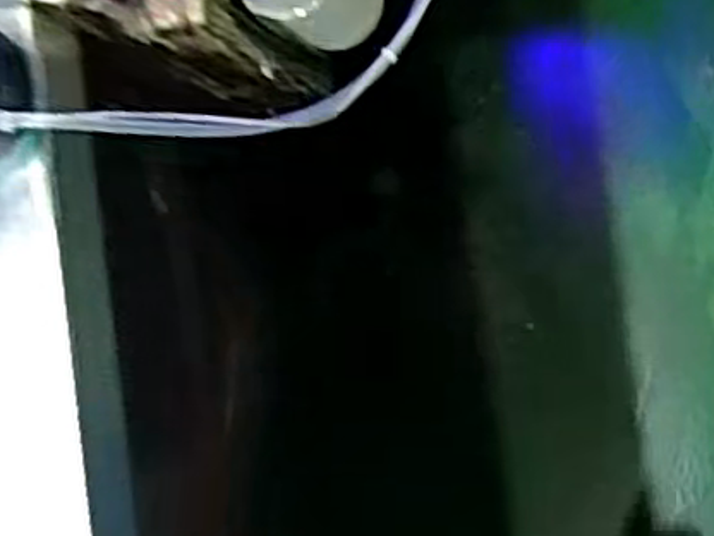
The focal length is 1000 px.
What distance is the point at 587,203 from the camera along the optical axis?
1.174m

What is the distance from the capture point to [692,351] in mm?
1114

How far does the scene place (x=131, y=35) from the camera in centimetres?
65.4

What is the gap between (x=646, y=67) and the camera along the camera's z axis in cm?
116.2

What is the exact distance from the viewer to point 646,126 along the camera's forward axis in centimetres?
115.7

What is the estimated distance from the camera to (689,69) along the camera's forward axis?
1148 mm

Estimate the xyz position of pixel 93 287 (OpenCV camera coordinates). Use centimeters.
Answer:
(-13.2, 1.3, 59.5)

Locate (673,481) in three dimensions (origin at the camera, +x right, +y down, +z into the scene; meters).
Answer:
(0.365, 0.247, 1.094)

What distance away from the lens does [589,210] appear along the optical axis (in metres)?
1.173

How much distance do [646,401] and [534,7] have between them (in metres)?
0.485

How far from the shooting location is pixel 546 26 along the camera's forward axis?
3.906 ft

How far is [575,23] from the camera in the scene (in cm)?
118.4

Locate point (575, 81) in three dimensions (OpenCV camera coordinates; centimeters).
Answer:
(26.4, -22.3, 118.2)
